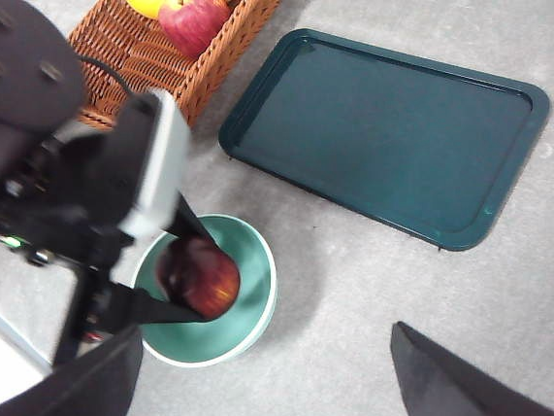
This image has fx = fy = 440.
The dark teal rectangular tray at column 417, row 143 lies ahead of the gripper tips, along the gripper axis, by 28.4cm.
Straight-line range from the fingertips to the red apple at column 197, row 276: 16.9cm.
The TCP must translate sideways to align with the dark teal rectangular tray, by 13.3cm right.
